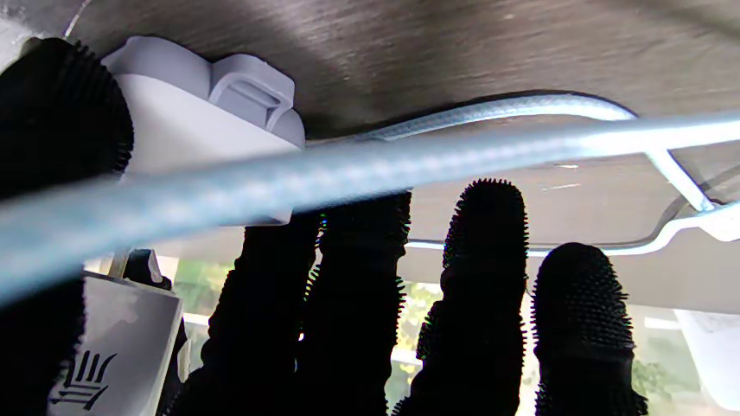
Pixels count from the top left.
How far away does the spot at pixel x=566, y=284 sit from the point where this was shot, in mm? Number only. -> 113
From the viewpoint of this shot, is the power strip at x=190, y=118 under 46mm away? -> No
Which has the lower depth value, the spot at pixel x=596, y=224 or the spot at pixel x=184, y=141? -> spot at pixel x=184, y=141
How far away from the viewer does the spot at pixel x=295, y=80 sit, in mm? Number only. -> 102
